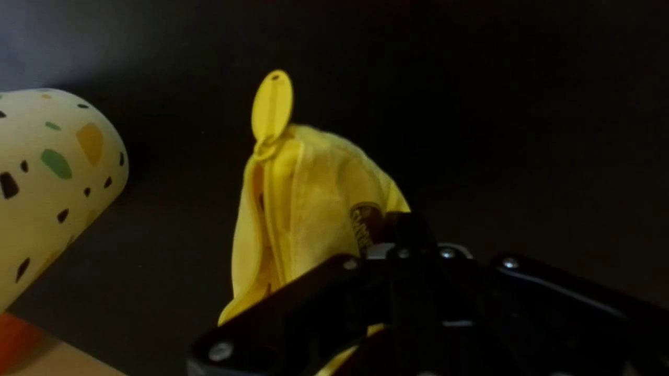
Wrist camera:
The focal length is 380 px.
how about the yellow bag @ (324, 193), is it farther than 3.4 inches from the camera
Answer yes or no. yes
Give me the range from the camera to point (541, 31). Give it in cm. 14.4 centimeters
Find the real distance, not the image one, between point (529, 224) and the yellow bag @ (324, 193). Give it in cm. 10.7 centimeters
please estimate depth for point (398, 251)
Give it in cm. 13.0 centimeters
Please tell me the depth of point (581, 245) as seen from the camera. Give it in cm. 18.3 centimeters
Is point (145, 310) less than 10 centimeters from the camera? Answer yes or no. no
